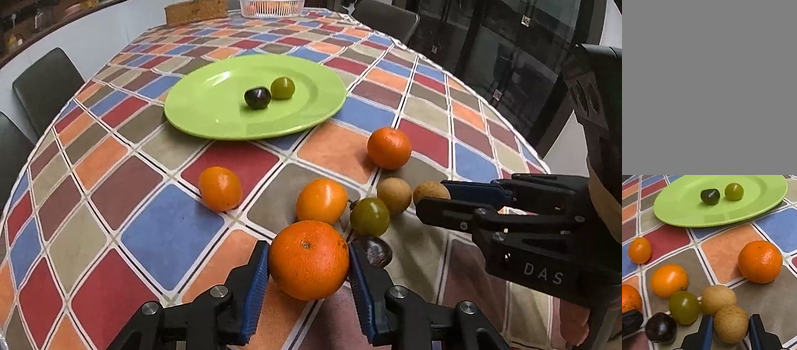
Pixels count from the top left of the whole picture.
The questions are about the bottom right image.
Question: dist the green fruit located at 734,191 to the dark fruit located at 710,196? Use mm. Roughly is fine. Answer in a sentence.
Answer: The vector from the green fruit located at 734,191 to the dark fruit located at 710,196 has a length of 35 mm.

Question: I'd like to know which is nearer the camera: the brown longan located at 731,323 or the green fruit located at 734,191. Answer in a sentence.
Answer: Weighing the brown longan located at 731,323 against the green fruit located at 734,191 for camera distance, the nearer is the brown longan.

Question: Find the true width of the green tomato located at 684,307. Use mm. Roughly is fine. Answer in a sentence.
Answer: The green tomato located at 684,307 is roughly 28 mm across.

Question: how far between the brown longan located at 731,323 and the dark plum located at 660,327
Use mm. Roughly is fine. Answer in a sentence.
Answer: Measured point to point, the brown longan located at 731,323 and the dark plum located at 660,327 are 59 mm apart.

